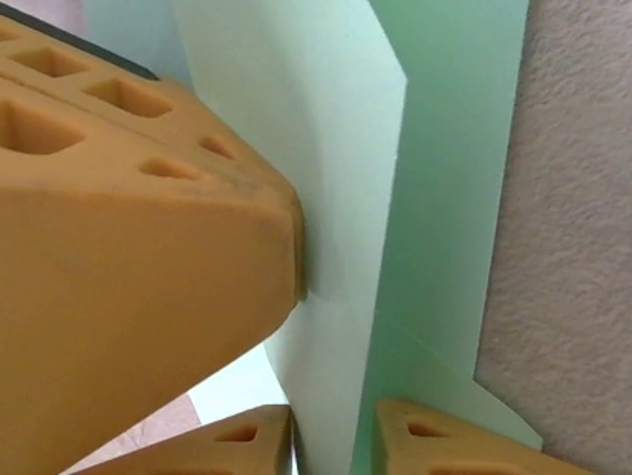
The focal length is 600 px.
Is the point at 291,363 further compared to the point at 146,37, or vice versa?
the point at 146,37

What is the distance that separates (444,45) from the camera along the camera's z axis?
0.232 feet

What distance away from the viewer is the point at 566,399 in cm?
7.1

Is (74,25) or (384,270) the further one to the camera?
(74,25)

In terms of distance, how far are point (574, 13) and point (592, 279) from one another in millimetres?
28

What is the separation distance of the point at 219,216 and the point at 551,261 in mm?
38

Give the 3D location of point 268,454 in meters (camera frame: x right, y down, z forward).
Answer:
(-0.006, 0.027, 0.076)

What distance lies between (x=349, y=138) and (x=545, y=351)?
3.4cm

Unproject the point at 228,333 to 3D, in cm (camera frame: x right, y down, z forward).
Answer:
(-0.9, 1.0, 6.5)

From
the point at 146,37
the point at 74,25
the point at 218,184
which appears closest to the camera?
the point at 218,184

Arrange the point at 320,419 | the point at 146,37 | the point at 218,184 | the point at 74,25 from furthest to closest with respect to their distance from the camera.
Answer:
the point at 74,25 → the point at 146,37 → the point at 320,419 → the point at 218,184

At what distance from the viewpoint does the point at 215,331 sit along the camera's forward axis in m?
0.064

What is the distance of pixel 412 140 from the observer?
0.078m

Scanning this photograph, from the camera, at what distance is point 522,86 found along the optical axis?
6.5cm

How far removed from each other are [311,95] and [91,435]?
0.152 ft

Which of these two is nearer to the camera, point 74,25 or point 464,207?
point 464,207

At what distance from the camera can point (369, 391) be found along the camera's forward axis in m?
0.094

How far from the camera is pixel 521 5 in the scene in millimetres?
63

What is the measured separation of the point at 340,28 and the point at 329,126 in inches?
0.50

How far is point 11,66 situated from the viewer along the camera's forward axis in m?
0.071

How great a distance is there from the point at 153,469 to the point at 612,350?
54 mm

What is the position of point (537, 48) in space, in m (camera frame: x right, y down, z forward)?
(0.024, -0.020, 0.063)

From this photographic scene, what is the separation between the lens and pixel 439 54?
7.2cm
